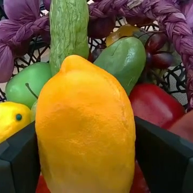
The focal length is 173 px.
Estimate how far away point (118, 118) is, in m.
0.078
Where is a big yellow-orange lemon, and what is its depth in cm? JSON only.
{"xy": [84, 128], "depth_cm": 7.7}
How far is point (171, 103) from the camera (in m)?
0.139
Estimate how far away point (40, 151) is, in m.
0.085
